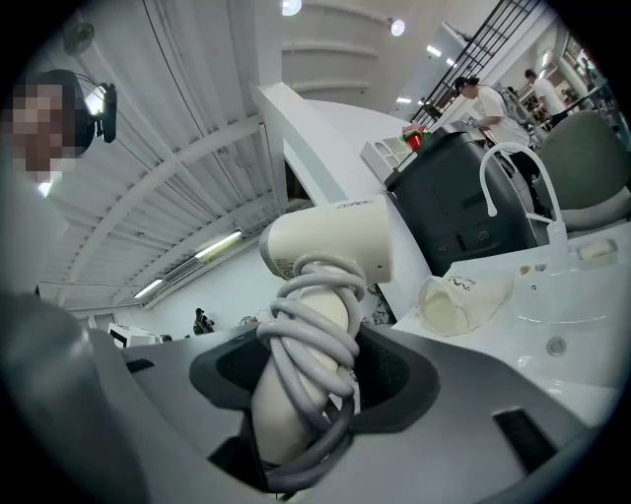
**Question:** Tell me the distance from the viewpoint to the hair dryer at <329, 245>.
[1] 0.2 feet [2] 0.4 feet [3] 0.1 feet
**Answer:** 2

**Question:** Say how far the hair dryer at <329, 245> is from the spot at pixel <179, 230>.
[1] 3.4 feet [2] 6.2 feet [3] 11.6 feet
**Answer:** 3

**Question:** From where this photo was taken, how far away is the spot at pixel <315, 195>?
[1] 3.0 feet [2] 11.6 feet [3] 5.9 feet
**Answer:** 3

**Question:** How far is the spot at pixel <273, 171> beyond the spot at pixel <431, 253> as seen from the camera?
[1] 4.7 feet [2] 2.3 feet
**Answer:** 1

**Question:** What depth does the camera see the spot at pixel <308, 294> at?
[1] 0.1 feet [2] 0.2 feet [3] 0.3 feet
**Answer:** 3

